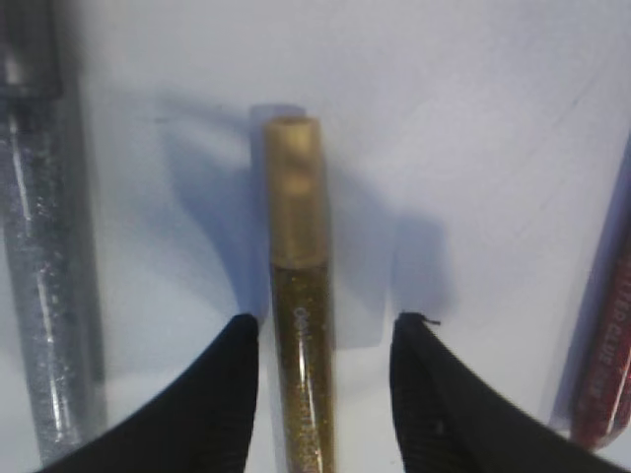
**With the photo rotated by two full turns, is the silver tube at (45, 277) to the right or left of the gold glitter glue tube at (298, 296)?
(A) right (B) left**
(B)

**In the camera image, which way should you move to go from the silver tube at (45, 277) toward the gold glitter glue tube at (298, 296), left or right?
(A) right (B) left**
(A)

